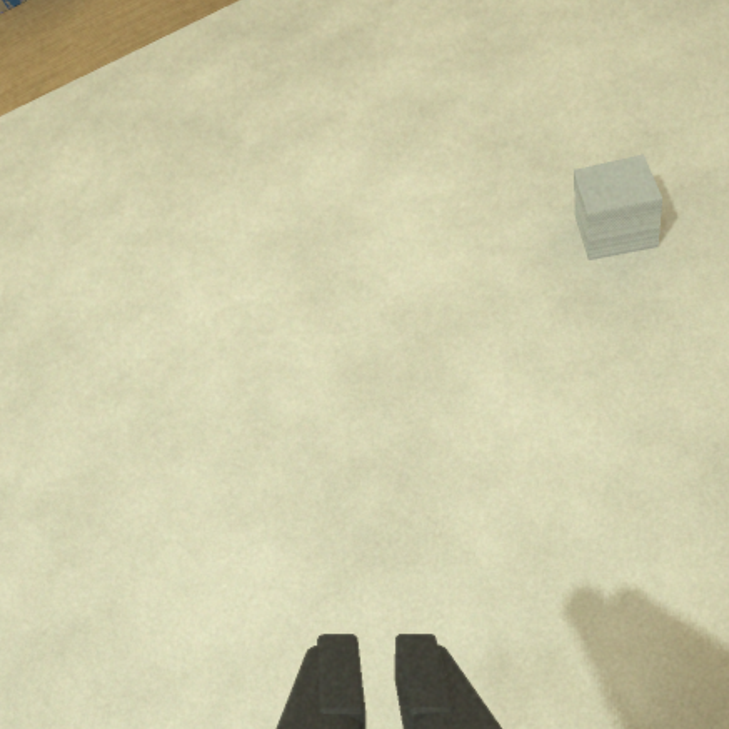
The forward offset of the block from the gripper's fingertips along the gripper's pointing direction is 18 cm.
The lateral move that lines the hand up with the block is 10 cm to the right.
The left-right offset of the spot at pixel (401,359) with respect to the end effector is 3 cm to the right.
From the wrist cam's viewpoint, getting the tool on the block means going up.
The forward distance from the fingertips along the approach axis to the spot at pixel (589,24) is 32 cm.
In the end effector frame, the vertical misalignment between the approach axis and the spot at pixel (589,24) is 14 cm up.
